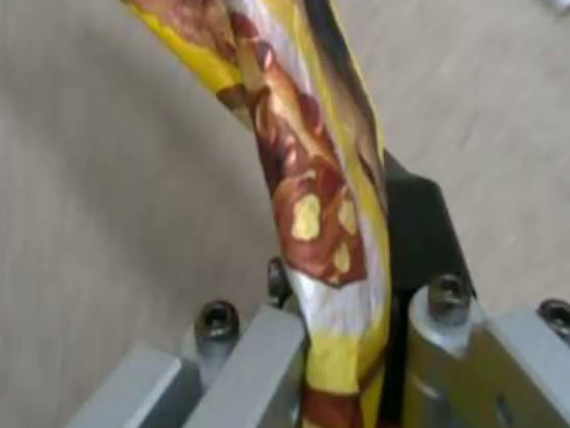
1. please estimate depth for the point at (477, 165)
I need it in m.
Maybe 0.201 m.
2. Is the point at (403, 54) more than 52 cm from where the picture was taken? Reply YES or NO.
NO
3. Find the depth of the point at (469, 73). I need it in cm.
About 22.2 cm.
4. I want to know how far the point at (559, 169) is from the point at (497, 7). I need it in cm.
Around 7.9 cm.
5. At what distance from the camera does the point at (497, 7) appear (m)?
0.256 m from the camera.
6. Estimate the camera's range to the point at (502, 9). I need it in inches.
It's roughly 10.1 in from the lens.
